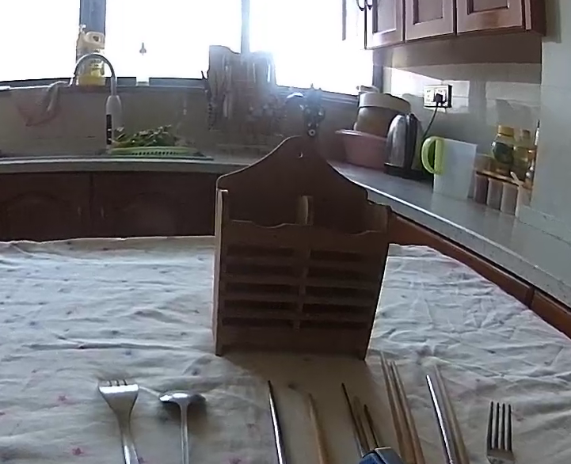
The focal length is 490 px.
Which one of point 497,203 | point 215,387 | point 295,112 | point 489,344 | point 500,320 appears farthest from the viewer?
point 295,112

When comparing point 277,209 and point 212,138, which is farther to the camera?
point 212,138

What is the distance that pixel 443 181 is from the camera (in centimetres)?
133.2

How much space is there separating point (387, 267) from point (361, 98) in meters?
1.317

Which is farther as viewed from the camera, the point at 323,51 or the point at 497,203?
the point at 323,51

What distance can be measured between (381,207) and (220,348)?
186 mm

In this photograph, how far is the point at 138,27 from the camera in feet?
6.384

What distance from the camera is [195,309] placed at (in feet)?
1.609

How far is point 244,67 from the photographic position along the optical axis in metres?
1.769

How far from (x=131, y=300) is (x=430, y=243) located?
0.671 meters

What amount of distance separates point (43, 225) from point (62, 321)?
1.044m

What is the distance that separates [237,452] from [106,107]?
5.455 ft

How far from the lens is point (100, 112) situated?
5.851 ft

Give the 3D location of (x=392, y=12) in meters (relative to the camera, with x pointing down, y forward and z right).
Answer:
(-0.781, 1.605, 0.421)

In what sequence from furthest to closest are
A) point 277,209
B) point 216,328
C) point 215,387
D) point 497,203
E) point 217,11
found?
point 217,11
point 497,203
point 277,209
point 216,328
point 215,387

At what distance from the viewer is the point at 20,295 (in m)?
0.466

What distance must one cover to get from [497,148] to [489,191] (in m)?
0.218

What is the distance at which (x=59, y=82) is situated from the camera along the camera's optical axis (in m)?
1.719

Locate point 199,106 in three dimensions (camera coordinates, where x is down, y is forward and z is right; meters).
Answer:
(-0.503, 1.886, -0.321)

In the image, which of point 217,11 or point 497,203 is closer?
point 497,203

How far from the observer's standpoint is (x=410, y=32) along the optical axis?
1497 millimetres

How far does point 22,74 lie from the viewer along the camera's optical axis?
1852mm

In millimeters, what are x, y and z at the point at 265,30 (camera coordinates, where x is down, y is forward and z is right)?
(-919, 2110, -43)
